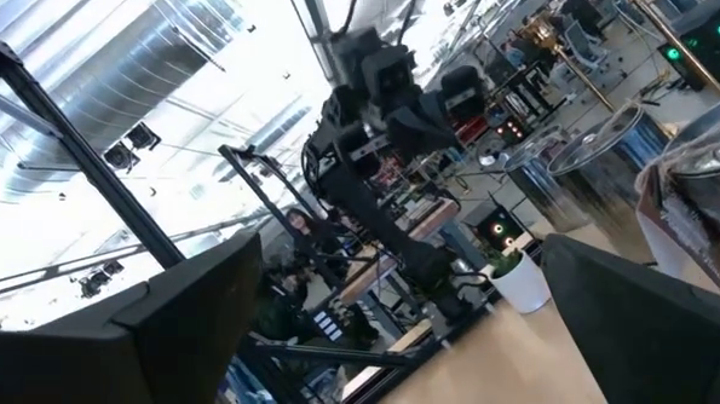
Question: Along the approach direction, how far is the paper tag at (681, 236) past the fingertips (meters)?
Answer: 0.051 meters

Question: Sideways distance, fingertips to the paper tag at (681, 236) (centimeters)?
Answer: 12.1 centimeters to the right

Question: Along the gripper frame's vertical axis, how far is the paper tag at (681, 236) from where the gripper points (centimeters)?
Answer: 2.3 centimeters down

